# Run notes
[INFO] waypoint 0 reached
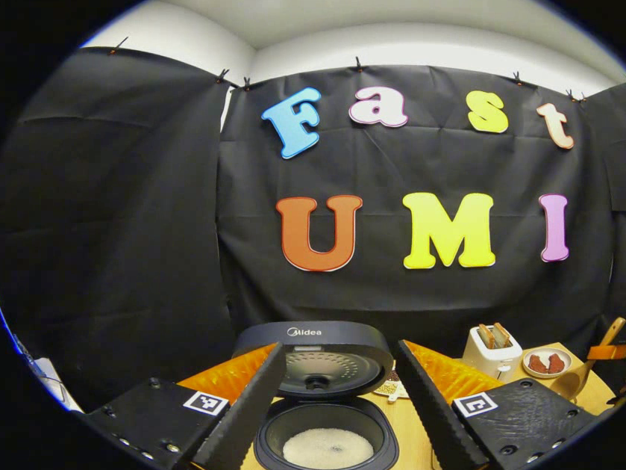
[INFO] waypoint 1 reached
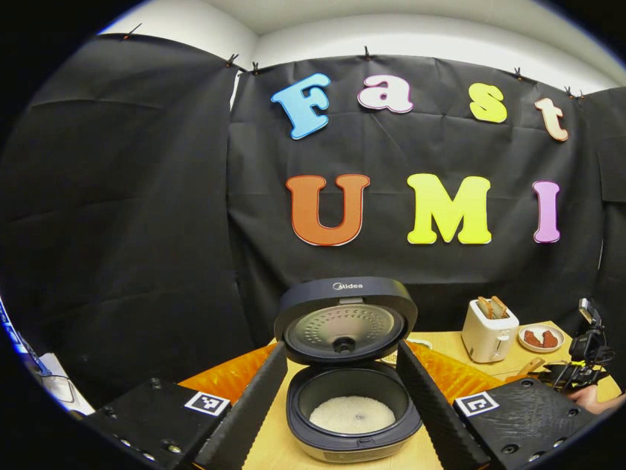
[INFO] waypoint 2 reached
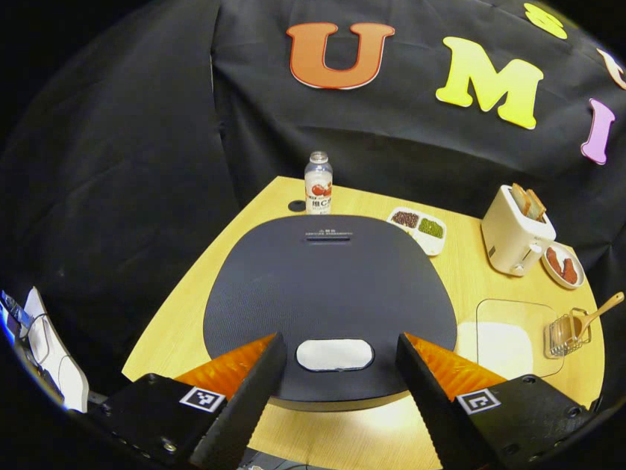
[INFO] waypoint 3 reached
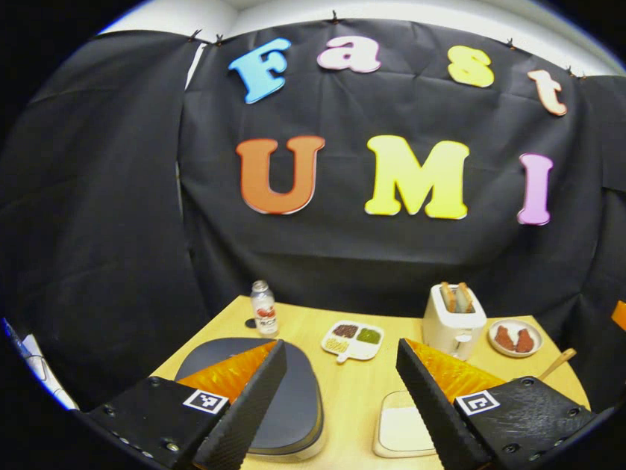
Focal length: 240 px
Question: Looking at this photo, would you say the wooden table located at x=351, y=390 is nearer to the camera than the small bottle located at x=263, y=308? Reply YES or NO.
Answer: YES

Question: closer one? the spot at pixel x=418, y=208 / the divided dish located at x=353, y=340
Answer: The divided dish located at x=353, y=340

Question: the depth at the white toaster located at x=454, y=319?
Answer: 42.9 centimetres

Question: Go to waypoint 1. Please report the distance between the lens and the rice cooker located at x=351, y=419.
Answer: 32.2 centimetres

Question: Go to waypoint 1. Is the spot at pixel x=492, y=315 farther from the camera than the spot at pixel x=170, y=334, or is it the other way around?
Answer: The spot at pixel x=170, y=334

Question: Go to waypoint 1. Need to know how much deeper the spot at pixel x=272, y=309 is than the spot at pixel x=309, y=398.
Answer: 63.9 centimetres

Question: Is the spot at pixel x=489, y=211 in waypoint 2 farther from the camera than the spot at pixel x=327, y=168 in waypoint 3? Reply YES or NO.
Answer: NO

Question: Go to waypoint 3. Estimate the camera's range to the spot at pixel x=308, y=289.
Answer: 85.7 centimetres

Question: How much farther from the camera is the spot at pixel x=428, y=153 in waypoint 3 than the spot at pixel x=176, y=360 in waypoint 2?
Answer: 38.7 centimetres

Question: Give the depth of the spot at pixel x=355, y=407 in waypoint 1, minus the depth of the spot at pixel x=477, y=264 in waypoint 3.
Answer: -34.3 centimetres

